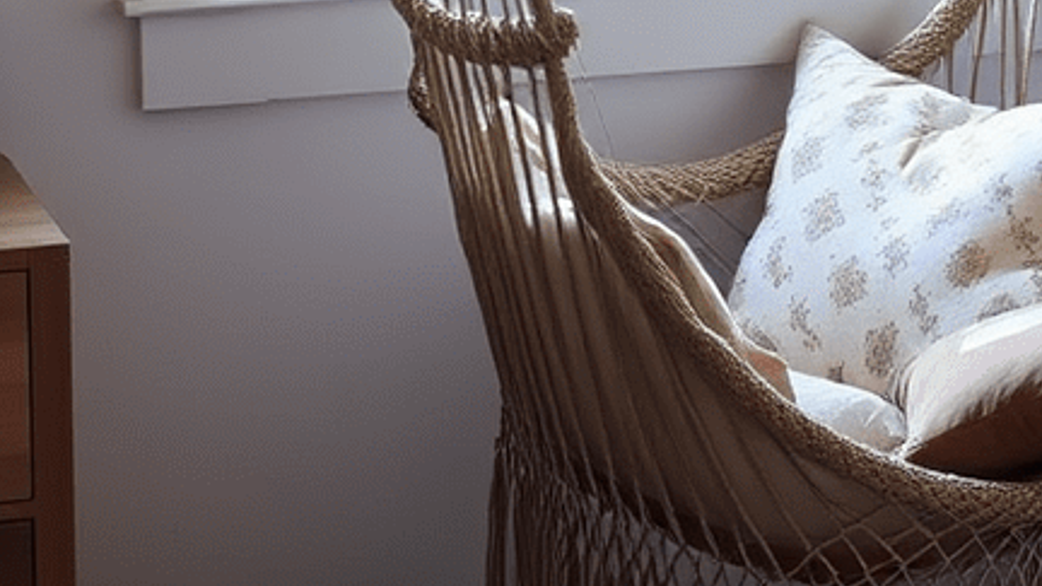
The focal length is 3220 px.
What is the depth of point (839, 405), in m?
2.822
